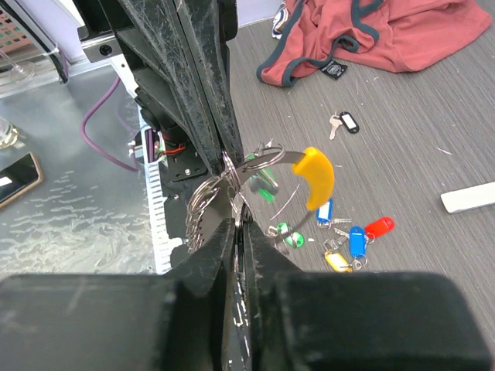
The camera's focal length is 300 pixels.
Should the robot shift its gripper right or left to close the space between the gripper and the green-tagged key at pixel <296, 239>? right
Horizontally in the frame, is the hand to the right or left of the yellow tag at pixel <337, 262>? left
